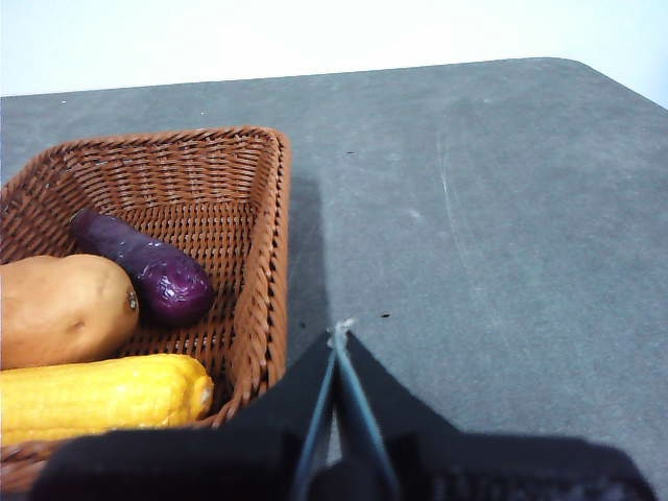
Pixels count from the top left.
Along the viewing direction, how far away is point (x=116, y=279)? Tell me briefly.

Roughly 0.236 m.

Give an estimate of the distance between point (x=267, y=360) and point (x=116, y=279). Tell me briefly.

Around 0.099 m, point to point.

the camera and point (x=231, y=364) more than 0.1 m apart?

Yes

